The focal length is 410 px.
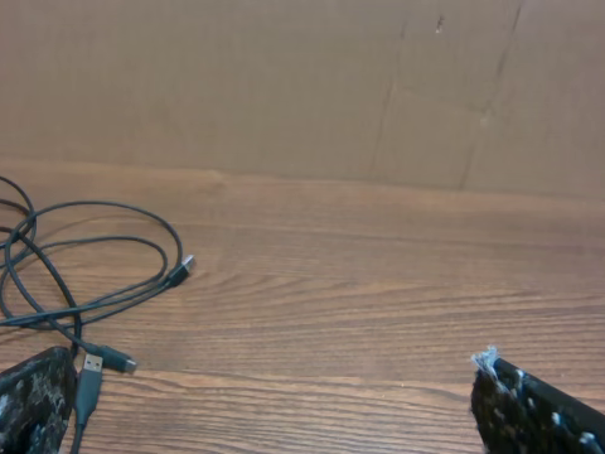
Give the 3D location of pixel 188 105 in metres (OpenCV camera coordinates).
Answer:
(-0.161, -0.171, 0.568)

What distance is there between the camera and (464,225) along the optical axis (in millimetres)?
547

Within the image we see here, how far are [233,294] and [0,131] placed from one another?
46.9 centimetres

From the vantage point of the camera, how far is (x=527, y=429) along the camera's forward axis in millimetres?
78

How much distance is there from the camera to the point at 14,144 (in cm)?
57.8

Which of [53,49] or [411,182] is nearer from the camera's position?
[53,49]

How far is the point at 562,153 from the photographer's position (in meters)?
0.639

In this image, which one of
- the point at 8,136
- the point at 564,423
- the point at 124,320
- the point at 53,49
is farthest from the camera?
the point at 8,136

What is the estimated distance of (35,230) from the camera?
41.4 centimetres

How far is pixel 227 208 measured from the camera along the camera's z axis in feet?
1.690

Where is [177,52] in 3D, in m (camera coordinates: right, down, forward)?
(-0.167, -0.233, 0.535)

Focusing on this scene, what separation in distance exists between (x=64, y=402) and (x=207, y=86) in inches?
20.91

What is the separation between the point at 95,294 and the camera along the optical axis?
0.350 metres

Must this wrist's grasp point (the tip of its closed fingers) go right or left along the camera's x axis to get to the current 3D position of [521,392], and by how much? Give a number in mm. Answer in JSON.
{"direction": "right", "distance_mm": 48}

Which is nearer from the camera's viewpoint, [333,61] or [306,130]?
[333,61]

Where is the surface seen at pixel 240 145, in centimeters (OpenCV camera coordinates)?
(-9.3, -12.0, 60.1)

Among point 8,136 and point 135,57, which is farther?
point 8,136

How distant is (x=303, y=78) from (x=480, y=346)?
0.399 meters

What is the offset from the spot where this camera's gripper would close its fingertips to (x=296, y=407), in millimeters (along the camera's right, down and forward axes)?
(2, 89, 183)

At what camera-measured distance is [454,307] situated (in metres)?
0.394

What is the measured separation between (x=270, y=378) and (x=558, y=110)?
0.573 m

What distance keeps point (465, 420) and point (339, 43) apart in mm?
461

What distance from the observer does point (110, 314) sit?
13.00 inches

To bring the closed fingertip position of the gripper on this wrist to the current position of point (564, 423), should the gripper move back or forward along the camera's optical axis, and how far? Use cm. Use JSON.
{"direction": "back", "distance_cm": 2.6}

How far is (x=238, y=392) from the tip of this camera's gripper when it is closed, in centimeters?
20.9

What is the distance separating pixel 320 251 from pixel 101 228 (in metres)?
0.244

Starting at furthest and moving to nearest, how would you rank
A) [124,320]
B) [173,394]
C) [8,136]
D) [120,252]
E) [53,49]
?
[8,136] > [53,49] > [120,252] > [124,320] > [173,394]
